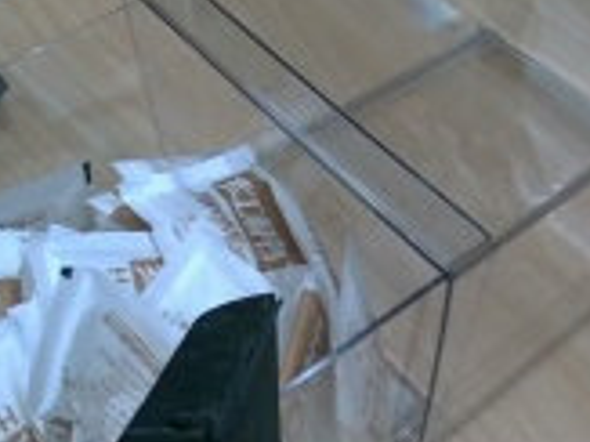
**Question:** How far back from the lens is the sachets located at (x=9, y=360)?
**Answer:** 218 millimetres.

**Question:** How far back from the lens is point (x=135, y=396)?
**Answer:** 220 millimetres.

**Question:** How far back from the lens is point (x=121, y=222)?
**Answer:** 282 millimetres.

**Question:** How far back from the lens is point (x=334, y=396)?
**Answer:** 217 millimetres.

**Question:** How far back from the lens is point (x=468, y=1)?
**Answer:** 396 millimetres.

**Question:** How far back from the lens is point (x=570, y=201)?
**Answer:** 200 millimetres.

